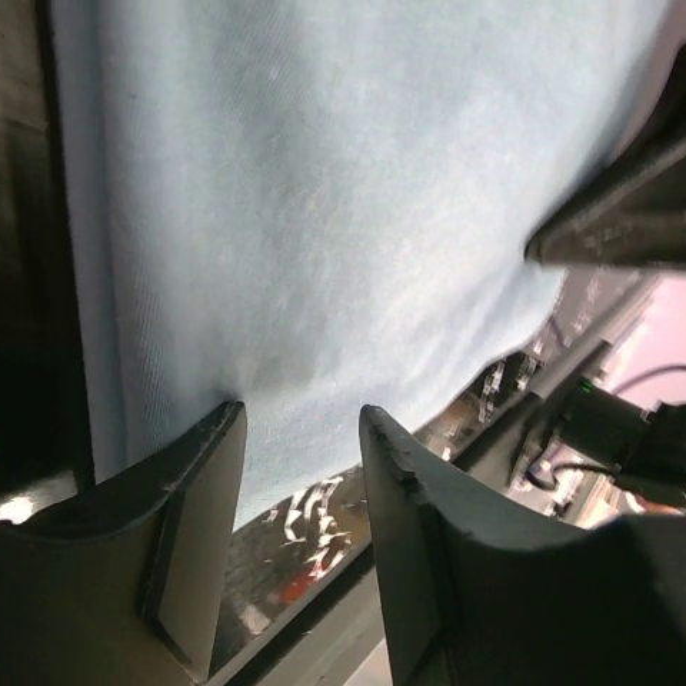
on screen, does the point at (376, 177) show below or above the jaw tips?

In the picture, the point at (376, 177) is above the jaw tips.

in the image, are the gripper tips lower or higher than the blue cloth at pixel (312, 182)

In the image, the gripper tips appear lower than the blue cloth at pixel (312, 182).

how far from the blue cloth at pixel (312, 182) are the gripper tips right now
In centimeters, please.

6.1 cm away.

